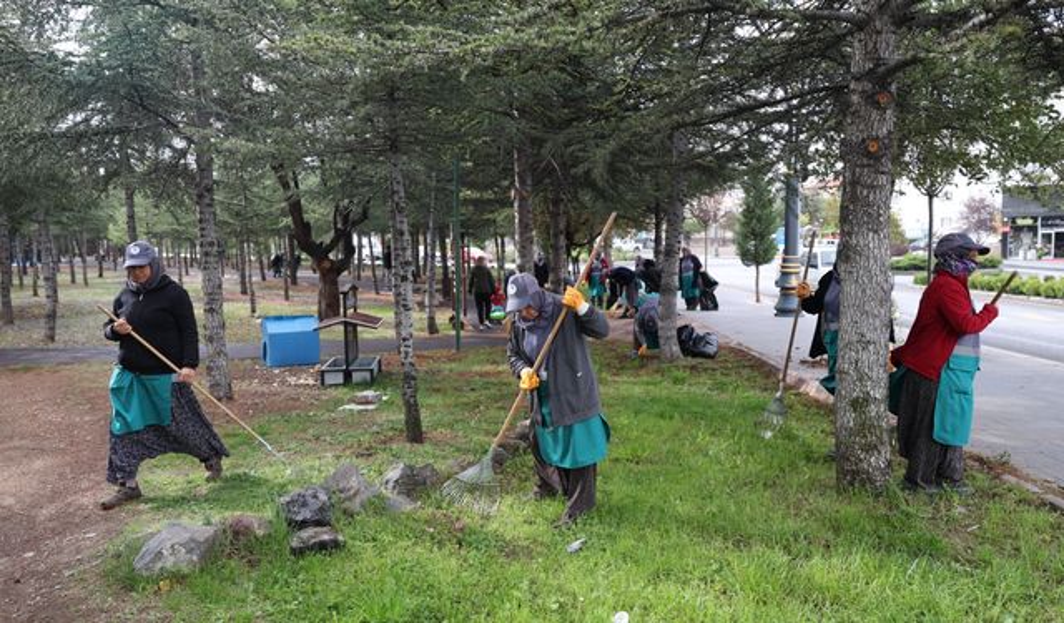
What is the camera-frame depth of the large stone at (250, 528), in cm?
454.3
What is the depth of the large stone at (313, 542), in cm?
436.7
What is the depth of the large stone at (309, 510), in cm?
466.4
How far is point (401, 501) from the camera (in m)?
5.072
